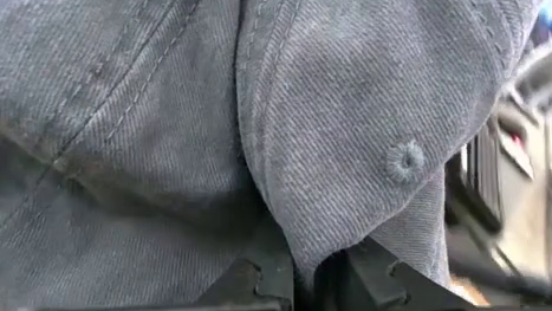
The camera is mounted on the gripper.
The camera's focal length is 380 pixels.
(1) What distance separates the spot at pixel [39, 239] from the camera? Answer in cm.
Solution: 11 centimeters
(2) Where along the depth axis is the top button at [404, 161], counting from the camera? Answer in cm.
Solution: 8 centimeters
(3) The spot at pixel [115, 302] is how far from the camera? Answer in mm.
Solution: 103 millimeters
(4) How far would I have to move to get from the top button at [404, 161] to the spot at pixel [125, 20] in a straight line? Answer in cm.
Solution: 7 centimeters
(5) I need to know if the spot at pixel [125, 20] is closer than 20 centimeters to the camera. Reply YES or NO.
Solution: YES
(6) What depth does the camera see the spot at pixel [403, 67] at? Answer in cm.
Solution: 8 centimeters
